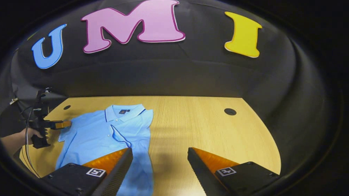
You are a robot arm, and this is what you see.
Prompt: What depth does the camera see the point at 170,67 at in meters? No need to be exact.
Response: approximately 0.42 m

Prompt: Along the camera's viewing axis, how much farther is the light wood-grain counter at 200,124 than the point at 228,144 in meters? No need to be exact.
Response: approximately 0.09 m

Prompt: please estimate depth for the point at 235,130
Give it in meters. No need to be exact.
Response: approximately 0.34 m

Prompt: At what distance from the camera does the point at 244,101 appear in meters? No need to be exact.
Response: approximately 0.53 m

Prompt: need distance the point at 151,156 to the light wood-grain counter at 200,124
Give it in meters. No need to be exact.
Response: approximately 0.22 m

